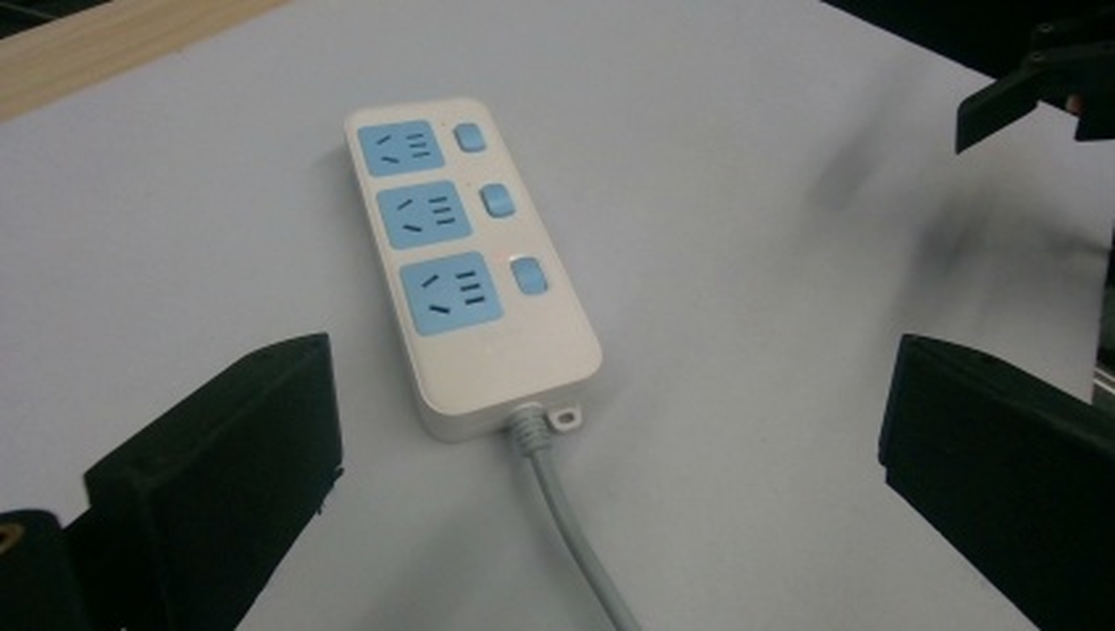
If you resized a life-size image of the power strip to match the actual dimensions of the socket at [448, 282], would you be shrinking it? Yes.
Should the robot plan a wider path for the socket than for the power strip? No.
